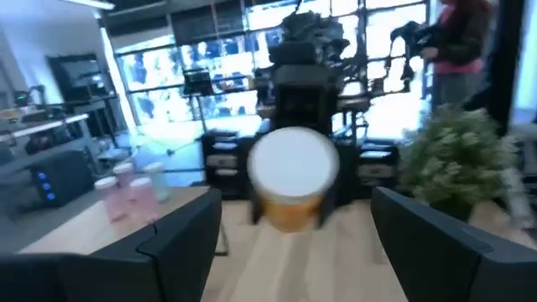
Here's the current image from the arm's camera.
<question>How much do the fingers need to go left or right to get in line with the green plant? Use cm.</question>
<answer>27.4 centimeters right</answer>
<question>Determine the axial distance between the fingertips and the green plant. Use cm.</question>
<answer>~29.4 centimeters</answer>
